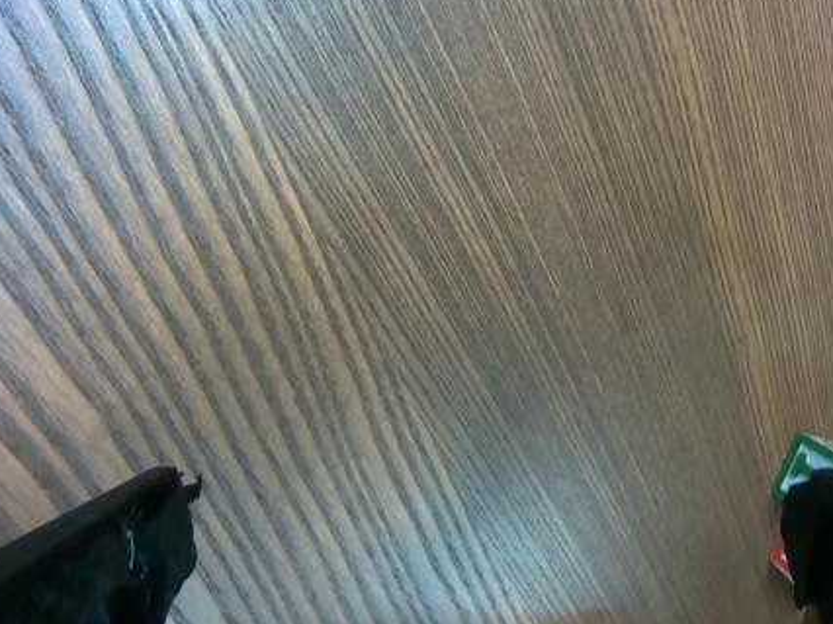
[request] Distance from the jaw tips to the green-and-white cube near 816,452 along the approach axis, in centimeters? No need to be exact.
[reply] About 14 cm
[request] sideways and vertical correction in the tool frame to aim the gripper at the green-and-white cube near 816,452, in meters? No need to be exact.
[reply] Right 0.13 m, then down 0.11 m
